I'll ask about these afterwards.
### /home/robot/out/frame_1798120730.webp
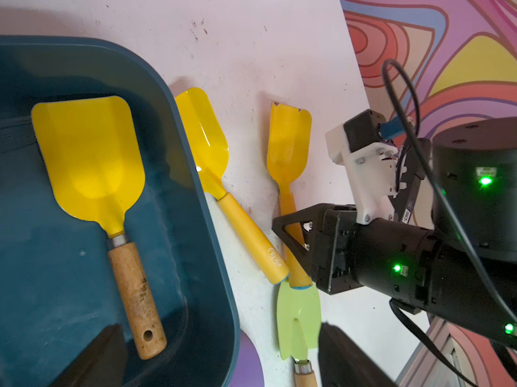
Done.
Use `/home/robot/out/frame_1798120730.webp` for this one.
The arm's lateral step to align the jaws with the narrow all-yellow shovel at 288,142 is 8.3 cm to the right.
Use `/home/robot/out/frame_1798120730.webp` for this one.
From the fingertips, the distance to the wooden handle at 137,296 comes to 12.1 cm.
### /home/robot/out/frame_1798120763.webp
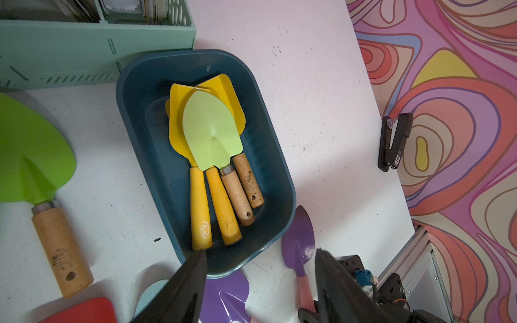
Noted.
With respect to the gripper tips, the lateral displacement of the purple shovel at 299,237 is 7.2 cm to the right.
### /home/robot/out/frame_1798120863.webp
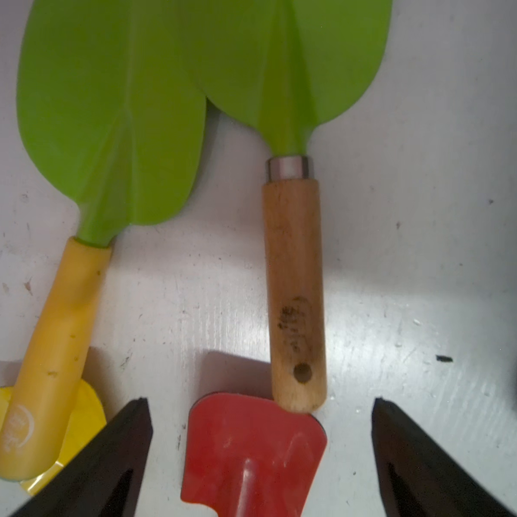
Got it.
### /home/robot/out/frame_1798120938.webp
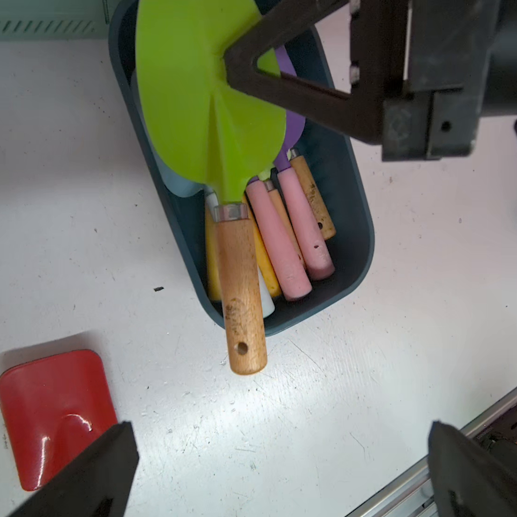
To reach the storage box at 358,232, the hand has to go right.
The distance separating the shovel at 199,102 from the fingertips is 14.7 cm.
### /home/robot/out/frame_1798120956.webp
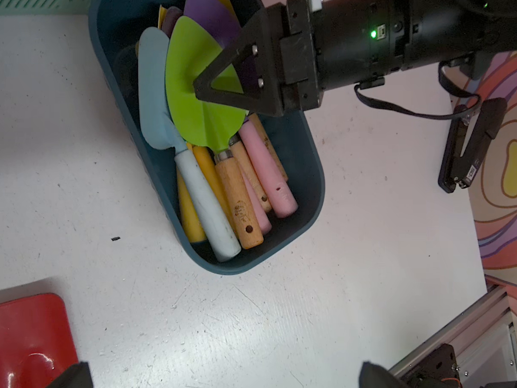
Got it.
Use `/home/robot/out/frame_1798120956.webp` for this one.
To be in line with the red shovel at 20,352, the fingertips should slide 16.1 cm to the left.
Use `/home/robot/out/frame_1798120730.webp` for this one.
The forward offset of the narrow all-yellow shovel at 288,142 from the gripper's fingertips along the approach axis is 24.7 cm.
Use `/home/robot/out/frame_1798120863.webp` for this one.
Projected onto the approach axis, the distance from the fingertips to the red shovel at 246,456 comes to 2.4 cm.
